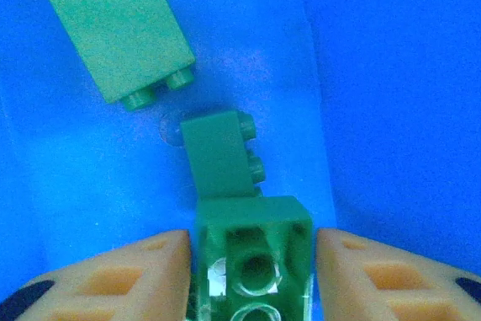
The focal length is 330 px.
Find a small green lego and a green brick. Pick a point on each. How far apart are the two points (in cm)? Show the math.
Small green lego: pixel (113, 9), depth ≈ 10.2 cm
Green brick: pixel (255, 240), depth ≈ 8.2 cm
Difference in the image plane ≈ 7.8 cm
Depth difference = 10.2 − 8.2 = 2.0 cm
Distance = √(difference in the image plane² + depth difference²) = √(7.8² + 2.0²) = 8.1 cm
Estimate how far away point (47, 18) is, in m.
0.127
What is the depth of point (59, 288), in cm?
6.1
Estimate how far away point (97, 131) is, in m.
0.133
